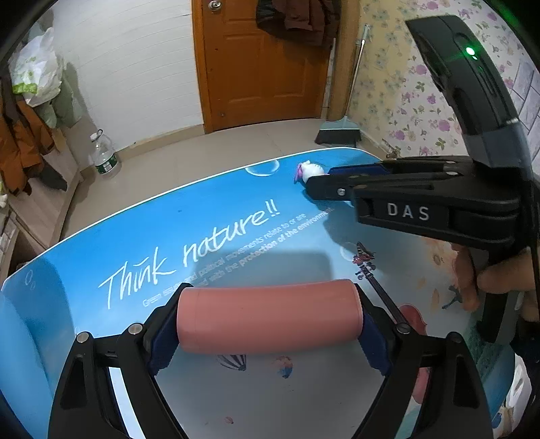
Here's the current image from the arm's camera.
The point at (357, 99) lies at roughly 113 cm from the camera.
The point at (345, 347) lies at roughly 10 cm from the camera.
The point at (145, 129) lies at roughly 108 cm from the camera.
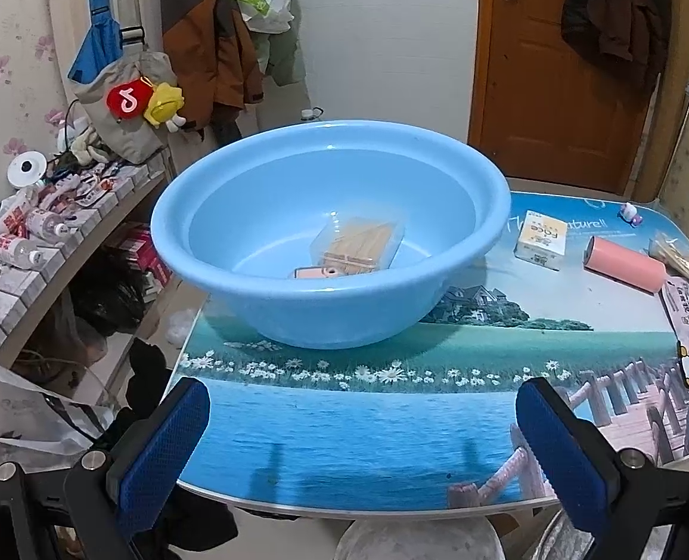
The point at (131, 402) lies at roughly 79 cm from the camera.
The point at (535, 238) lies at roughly 31 cm from the camera.
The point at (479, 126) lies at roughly 146 cm from the camera.
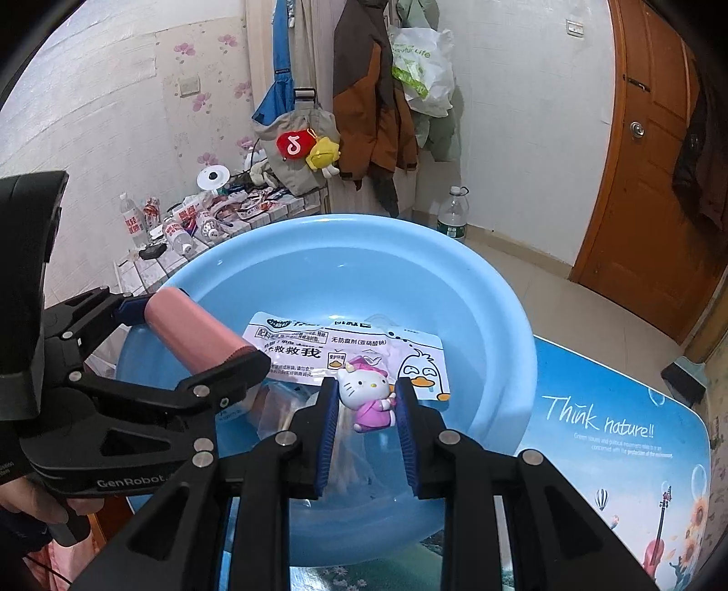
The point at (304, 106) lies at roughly 70 cm from the camera.
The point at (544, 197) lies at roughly 108 cm from the camera.
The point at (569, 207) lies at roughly 101 cm from the camera.
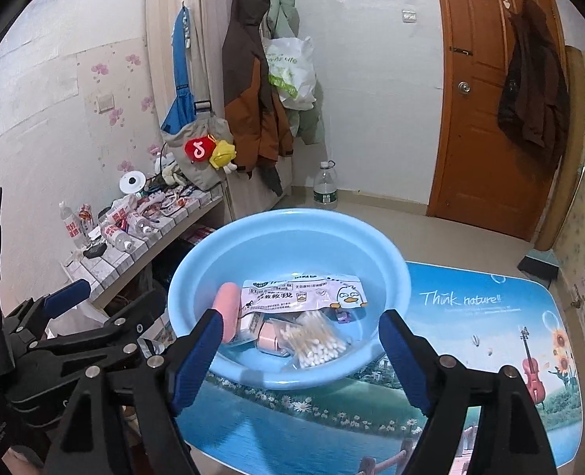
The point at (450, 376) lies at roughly 6 cm from the camera.
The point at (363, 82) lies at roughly 119 cm from the camera.
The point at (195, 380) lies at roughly 7 cm from the camera.
